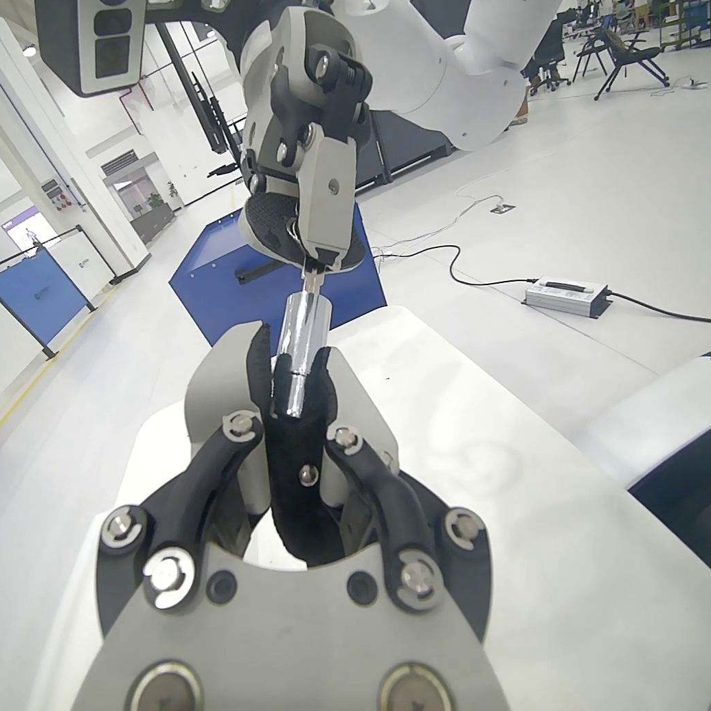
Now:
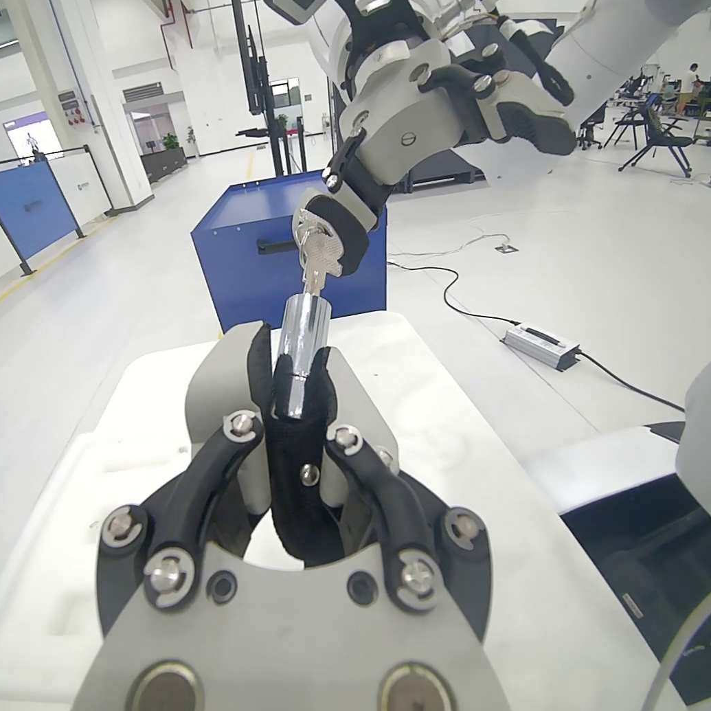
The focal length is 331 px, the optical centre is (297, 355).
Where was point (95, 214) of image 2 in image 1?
[101, 286]
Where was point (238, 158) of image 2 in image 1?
[220, 197]
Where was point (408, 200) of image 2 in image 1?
[390, 190]
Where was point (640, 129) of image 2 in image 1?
[604, 54]
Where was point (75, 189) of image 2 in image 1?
[77, 268]
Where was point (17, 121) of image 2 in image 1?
[13, 220]
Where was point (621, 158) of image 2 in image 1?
[593, 87]
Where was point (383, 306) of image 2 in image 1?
[383, 302]
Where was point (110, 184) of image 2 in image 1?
[108, 254]
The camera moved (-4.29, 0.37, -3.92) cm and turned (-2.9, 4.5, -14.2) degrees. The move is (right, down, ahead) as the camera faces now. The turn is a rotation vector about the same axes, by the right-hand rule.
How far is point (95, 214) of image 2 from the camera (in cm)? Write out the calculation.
In image 1: (101, 286)
Lens distortion: small
Corrected for the turn = (101, 286) rotated by (2.9, -4.5, 14.2) degrees = (88, 212)
Shift in x = 88 - 95 = -7 px, too small to triangulate
Depth: about 517.6 cm
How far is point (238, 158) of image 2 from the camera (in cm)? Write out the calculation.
In image 1: (220, 197)
Lens distortion: small
Corrected for the turn = (220, 197) rotated by (2.9, -4.5, 14.2) degrees = (235, 155)
Shift in x = 235 - 238 = -3 px, too small to triangulate
Depth: about 655.5 cm
